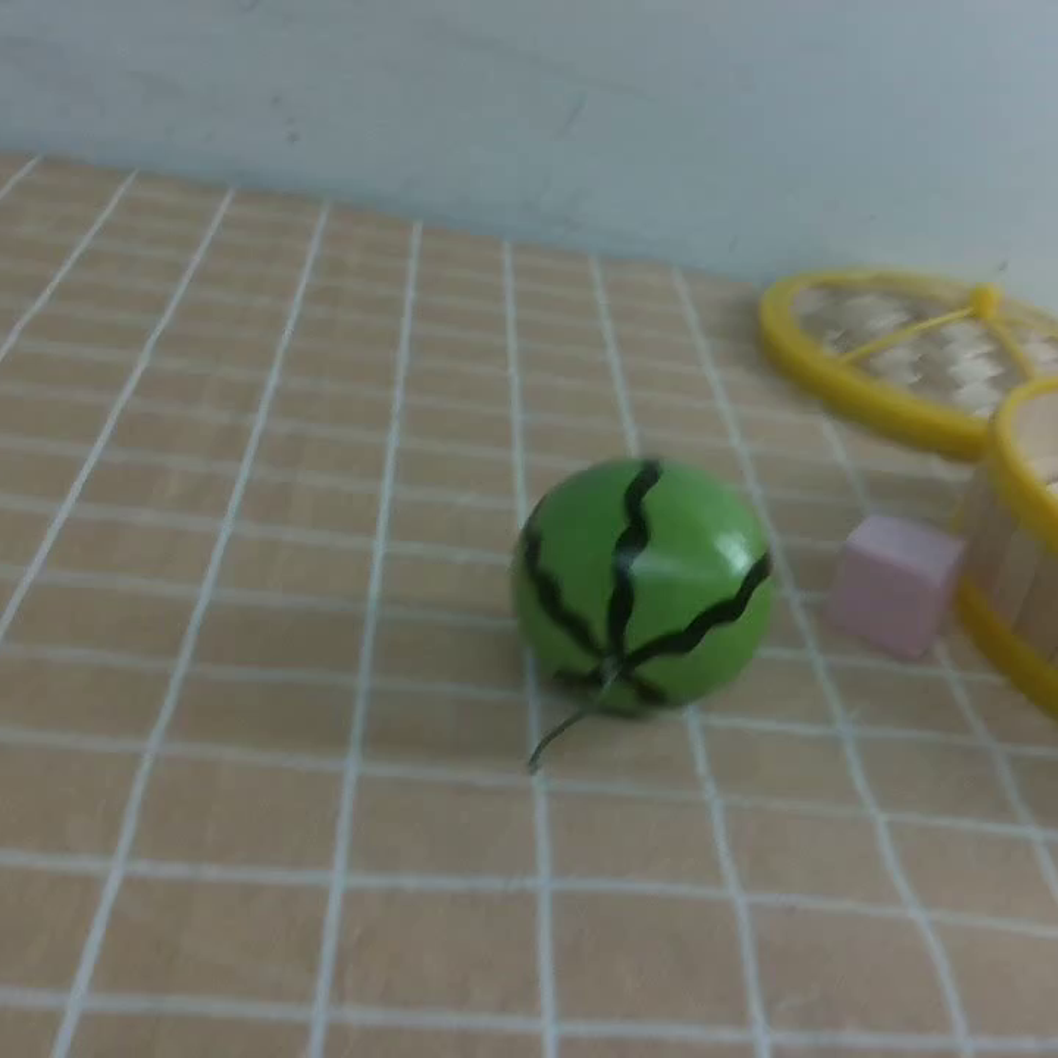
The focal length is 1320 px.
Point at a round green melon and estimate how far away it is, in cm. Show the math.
Position in the image: (641, 548)
Endpoints: (514, 608), (771, 558)
Size in pixels = sqrt((771 - 514)^2 + (608 - 558)^2) = 262 px
True size ≈ 7.2 cm
Distance = focal length * true size / size in pixels = 1320 * 7.2 / 262 = 36.3 cm
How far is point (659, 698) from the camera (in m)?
0.36
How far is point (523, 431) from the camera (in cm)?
53.0
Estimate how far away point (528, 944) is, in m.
0.30
